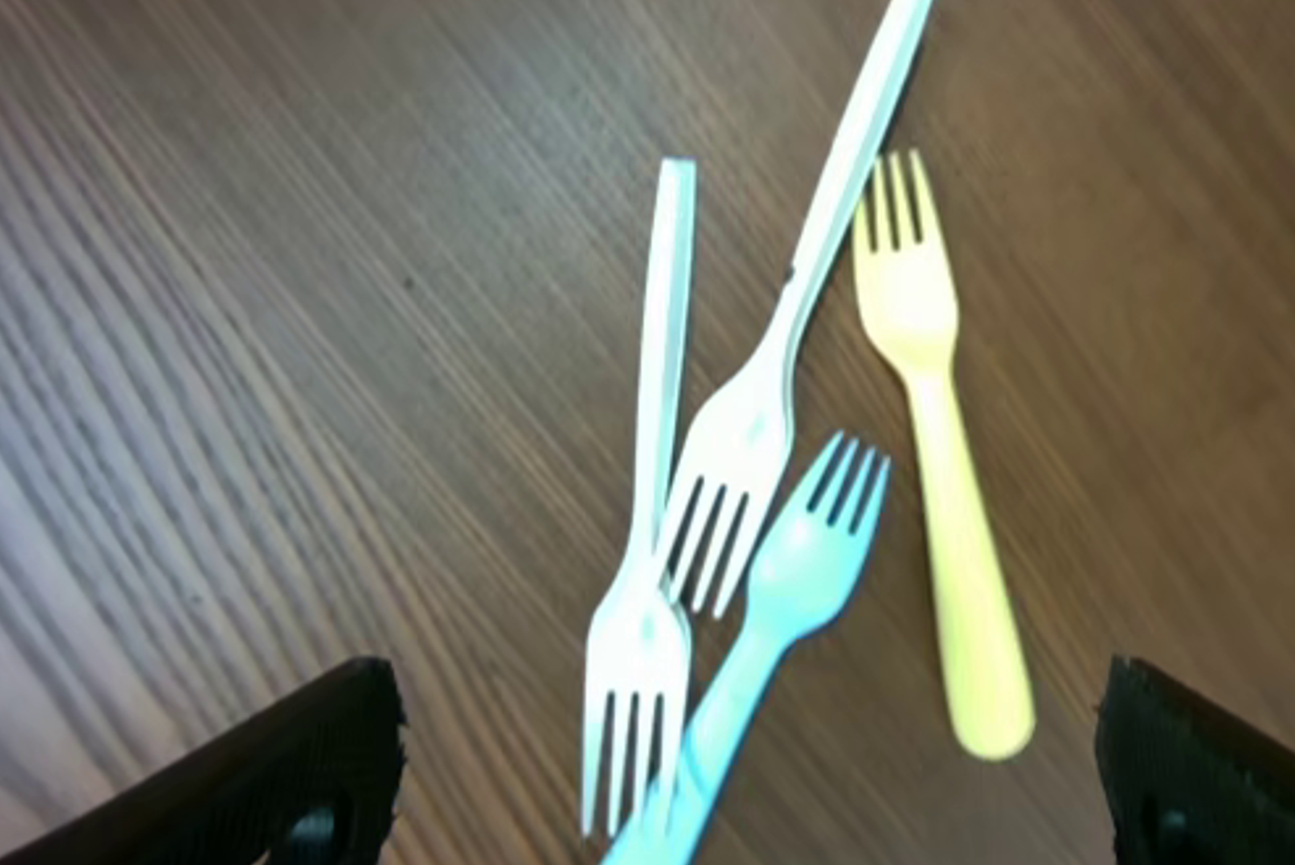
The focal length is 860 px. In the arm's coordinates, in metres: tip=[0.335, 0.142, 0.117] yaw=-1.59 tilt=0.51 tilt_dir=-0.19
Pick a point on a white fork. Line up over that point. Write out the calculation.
White fork: at (639, 624)
Spot straight below the gripper: (703, 550)
Error right in the image ≈ -0.017 m
Error up in the image ≈ -0.019 m
Image right, in the arm's axes = (cos(yaw), sin(yaw)) = (cos(-1.59), sin(-1.59)) = (-0.019, -1.000)
Image up, in the arm's axes = (-sin(yaw), cos(yaw)) = (1.000, -0.019)
Move = error right · image right + error up · image up = -0.017 · (-0.019, -1.000) + (-0.019) · (1.000, -0.019) = (-0.019, 0.017) m
New position = tip + move = (0.335, 0.142) + (-0.019, 0.017) = (0.316, 0.159) m
Distance to move = √((-0.019)² + 0.017²) = 0.025 m
Lined up to begin with (within 0.02 m)? 0.025 ≥ 0.02, so no
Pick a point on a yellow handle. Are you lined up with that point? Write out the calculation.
Yellow handle: at (991, 690)
Spot straight below the gripper: (703, 550)
Error right in the image ≈ 0.077 m
Error up in the image ≈ -0.036 m
Image right, in the arm's axes = (cos(yaw), sin(yaw)) = (cos(-1.59), sin(-1.59)) = (-0.019, -1.000)
Image up, in the arm's axes = (-sin(yaw), cos(yaw)) = (1.000, -0.019)
Move = error right · image right + error up · image up = 0.077 · (-0.019, -1.000) + (-0.036) · (1.000, -0.019) = (-0.037, -0.076) m
New position = tip + move = (0.335, 0.142) + (-0.037, -0.076) = (0.298, 0.066) m
Distance to move = √((-0.037)² + (-0.076)²) = 0.085 m
Lined up (within 0.02 m)? 0.085 ≥ 0.02, so no
